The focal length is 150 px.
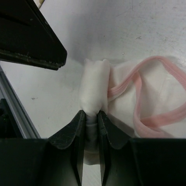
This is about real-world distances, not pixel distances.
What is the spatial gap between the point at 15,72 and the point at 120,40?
32.2 centimetres

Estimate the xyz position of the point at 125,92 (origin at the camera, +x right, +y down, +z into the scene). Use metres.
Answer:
(0.030, -0.001, 0.138)

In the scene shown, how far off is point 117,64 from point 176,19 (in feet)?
0.195

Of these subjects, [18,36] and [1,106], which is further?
[1,106]

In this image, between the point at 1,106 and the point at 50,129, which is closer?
the point at 50,129

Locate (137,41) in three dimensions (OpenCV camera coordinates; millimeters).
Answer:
(41, -48, 141)

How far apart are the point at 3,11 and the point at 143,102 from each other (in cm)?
12.0

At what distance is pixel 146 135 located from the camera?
11.2 cm

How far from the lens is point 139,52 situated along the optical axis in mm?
138

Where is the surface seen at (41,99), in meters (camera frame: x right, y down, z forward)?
(-0.090, 0.012, 0.267)

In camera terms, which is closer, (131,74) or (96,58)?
(131,74)

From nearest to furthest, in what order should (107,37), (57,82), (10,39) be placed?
(10,39), (107,37), (57,82)

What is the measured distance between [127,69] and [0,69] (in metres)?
0.586

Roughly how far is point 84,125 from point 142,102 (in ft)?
0.166

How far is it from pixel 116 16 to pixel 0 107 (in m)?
0.401

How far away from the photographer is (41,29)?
113mm

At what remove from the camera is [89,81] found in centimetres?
14.0

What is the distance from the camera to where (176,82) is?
11.2cm

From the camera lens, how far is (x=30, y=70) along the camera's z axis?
316mm

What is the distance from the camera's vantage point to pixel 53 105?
0.778 feet

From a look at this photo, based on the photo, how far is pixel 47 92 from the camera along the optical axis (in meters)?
0.254

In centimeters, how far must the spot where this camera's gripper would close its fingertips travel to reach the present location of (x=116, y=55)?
6.3

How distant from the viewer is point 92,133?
129 mm

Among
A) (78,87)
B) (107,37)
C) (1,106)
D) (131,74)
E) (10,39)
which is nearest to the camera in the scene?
(10,39)

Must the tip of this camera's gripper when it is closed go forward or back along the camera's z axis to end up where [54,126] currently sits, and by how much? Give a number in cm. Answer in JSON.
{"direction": "forward", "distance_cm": 7.9}

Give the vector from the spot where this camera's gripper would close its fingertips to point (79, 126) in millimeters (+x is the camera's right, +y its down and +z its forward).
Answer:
(-5, 4, -49)

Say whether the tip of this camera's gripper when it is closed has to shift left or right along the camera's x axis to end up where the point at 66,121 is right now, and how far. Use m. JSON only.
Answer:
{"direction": "left", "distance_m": 0.033}
